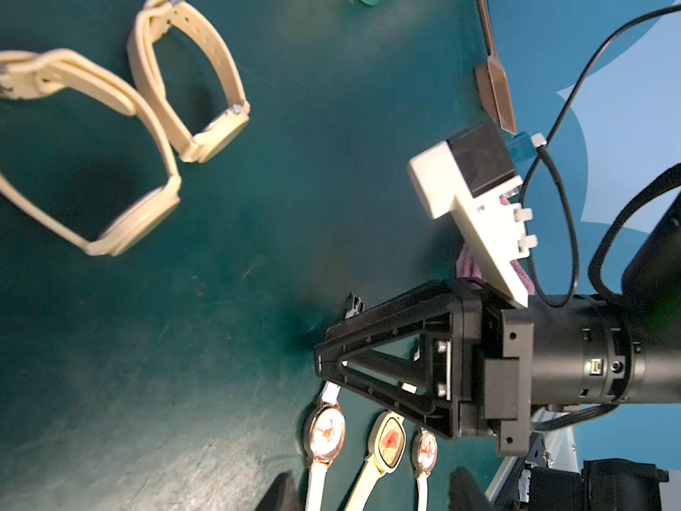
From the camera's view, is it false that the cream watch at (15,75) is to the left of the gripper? No
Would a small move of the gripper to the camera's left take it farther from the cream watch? No
